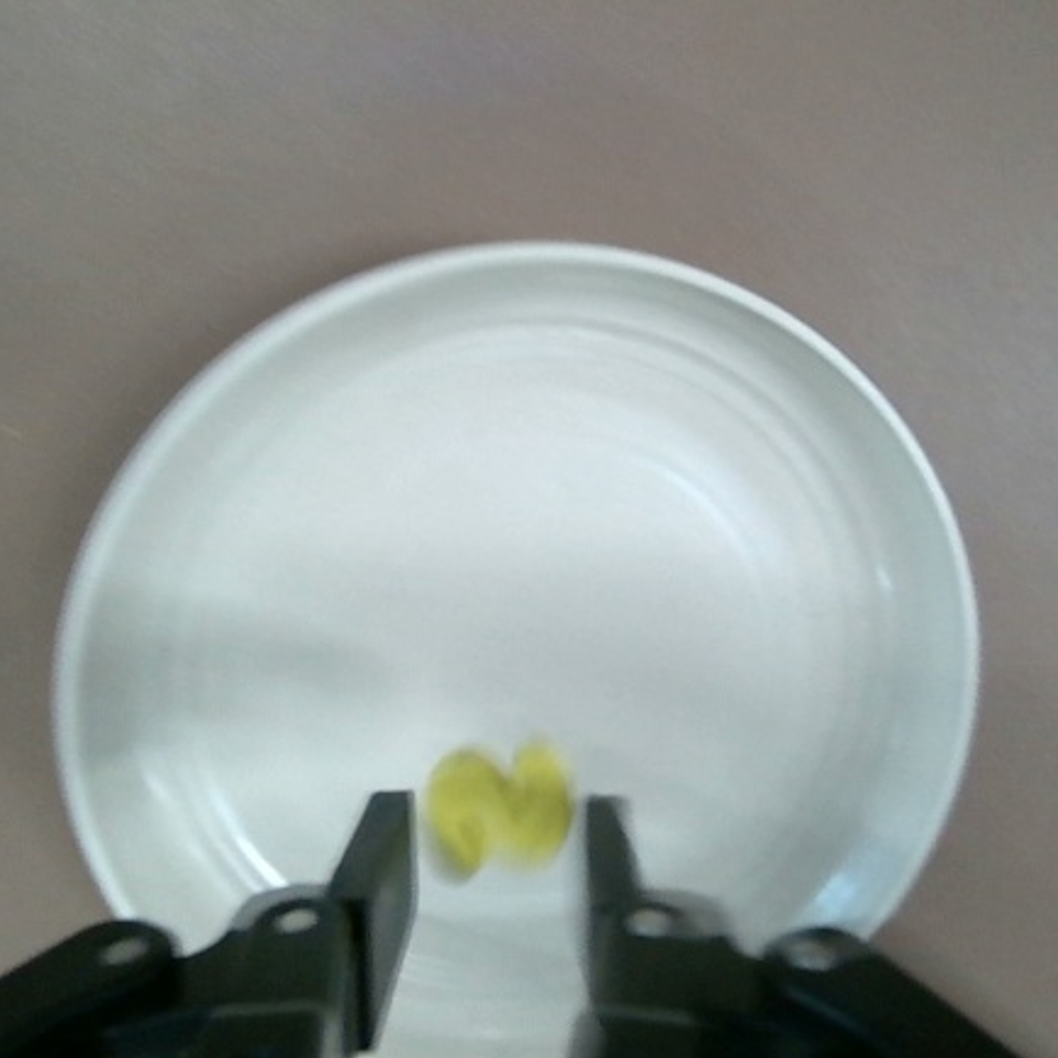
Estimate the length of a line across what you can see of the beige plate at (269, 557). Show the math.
Physical size: about 19.0 cm
Opposite edges: (68, 597), (967, 589)
Size in the image = sqrt((967 - 68)^2 + (597 - 589)^2) = 899 px
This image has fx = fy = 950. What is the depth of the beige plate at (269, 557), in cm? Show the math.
Distance = focal length * physical size / size in the image = 950 * 19.0 / 899 = 20.1 cm
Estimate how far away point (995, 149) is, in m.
0.22
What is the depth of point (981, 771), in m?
0.25
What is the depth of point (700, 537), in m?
0.22
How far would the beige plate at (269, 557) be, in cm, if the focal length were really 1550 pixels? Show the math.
Distance = focal length * physical size / size in the image = 1550 * 19.0 / 899 = 32.8 cm
